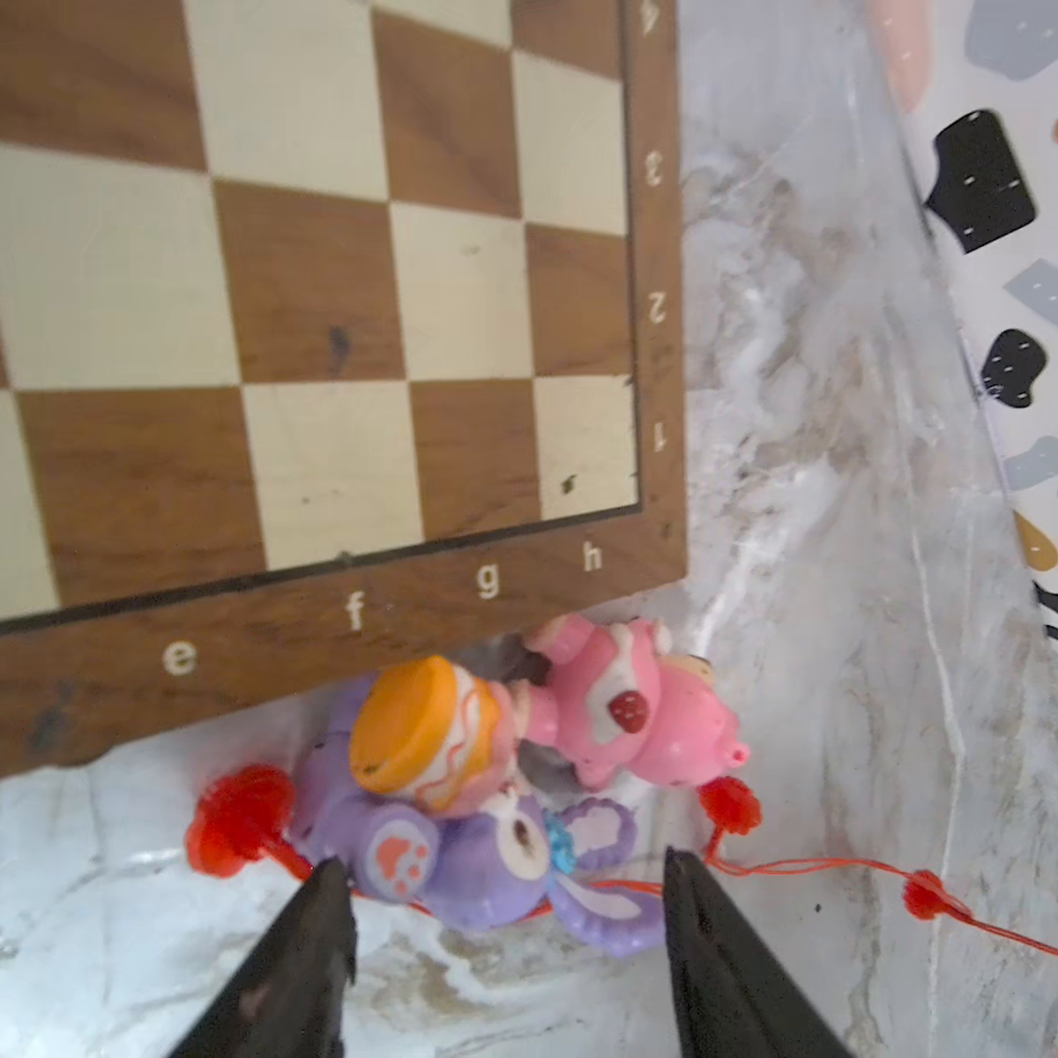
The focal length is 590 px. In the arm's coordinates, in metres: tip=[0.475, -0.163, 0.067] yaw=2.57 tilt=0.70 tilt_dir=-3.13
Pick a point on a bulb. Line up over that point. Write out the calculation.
Bulb: pixel (237, 821)
Where the gripper would land: (463, 836)
Error right in the picture: about -0.033 m
Error up in the picture: about 0.003 m
Picture right, in the arm's axes = (cos(yaw), sin(yaw)) = (cos(2.57), sin(2.57)) = (-0.841, 0.541)
Picture up, in the arm's axes = (-sin(yaw), cos(yaw)) = (-0.541, -0.841)
Move = error right * picture right + error up * picture up = -0.033 * (-0.841, 0.541) + 0.003 * (-0.541, -0.841) = (0.026, -0.020) m
New position = tip + move = (0.475, -0.163) + (0.026, -0.020) = (0.501, -0.183) m
Distance to move = sqrt(0.026^2 + (-0.020)^2) = 0.033 m
Lined up already (within 0.02 m)? 0.033 >= 0.02, so no
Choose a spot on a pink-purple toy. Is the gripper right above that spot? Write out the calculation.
Pink-purple toy: pixel (465, 853)
Where the gripper would land: (463, 836)
Error right in the picture: about 0.001 m
Error up in the picture: about -0.003 m
Picture right, in the arm's axes = (cos(yaw), sin(yaw)) = (cos(2.57), sin(2.57)) = (-0.841, 0.541)
Picture up, in the arm's axes = (-sin(yaw), cos(yaw)) = (-0.541, -0.841)
Move = error right * picture right + error up * picture up = 0.001 * (-0.841, 0.541) + (-0.003) * (-0.541, -0.841) = (0.001, 0.003) m
New position = tip + move = (0.475, -0.163) + (0.001, 0.003) = (0.476, -0.160) m
Distance to move = sqrt(0.001^2 + 0.003^2) = 0.003 m
Lined up (within 0.02 m)? 0.003 < 0.02, so yes
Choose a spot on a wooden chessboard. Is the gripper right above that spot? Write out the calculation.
Wooden chessboard: pixel (136, 322)
Where the gripper would land: (463, 836)
Error right in the picture: about -0.046 m
Error up in the picture: about 0.080 m
Picture right, in the arm's axes = (cos(yaw), sin(yaw)) = (cos(2.57), sin(2.57)) = (-0.841, 0.541)
Picture up, in the arm's axes = (-sin(yaw), cos(yaw)) = (-0.541, -0.841)
Move = error right * picture right + error up * picture up = -0.046 * (-0.841, 0.541) + 0.080 * (-0.541, -0.841) = (-0.005, -0.092) m
New position = tip + move = (0.475, -0.163) + (-0.005, -0.092) = (0.470, -0.255) m
Distance to move = sqrt((-0.005)^2 + (-0.092)^2) = 0.092 m
Lined up (within 0.02 m)? 0.092 >= 0.02, so no
